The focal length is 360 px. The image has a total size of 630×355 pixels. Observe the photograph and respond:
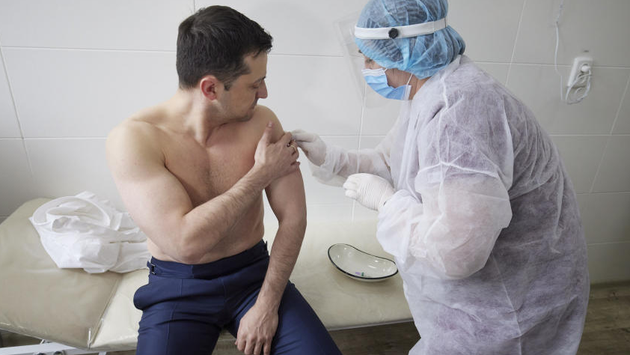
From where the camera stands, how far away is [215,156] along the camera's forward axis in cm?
120

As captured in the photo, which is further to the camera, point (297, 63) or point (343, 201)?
point (343, 201)

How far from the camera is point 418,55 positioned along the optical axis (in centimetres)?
99

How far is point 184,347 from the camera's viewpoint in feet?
3.56

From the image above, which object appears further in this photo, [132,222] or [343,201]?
[343,201]

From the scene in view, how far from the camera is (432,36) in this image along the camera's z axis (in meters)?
0.98

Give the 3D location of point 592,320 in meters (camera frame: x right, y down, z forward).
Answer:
(1.58, 0.82, 2.15)

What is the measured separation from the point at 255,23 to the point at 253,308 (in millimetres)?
897

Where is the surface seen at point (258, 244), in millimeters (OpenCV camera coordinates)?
(-216, 254, 1376)

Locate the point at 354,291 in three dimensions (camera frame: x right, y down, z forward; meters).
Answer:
(0.16, 0.46, 1.48)

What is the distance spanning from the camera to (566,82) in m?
1.95

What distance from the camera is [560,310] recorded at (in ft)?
3.52

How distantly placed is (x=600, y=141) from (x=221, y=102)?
213 centimetres

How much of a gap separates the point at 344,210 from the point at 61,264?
1344mm

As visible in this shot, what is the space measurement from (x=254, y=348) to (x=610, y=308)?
7.46ft

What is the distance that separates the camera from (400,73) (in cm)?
109

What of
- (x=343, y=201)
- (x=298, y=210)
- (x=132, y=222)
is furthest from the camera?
(x=343, y=201)

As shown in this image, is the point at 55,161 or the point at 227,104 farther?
the point at 55,161

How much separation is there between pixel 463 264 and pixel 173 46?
1409 mm

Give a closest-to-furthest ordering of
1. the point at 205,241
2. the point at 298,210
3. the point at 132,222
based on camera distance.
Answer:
the point at 205,241
the point at 298,210
the point at 132,222

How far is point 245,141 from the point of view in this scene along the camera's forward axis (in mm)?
1238

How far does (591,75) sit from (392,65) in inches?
59.5

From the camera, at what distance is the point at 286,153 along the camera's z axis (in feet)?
4.01
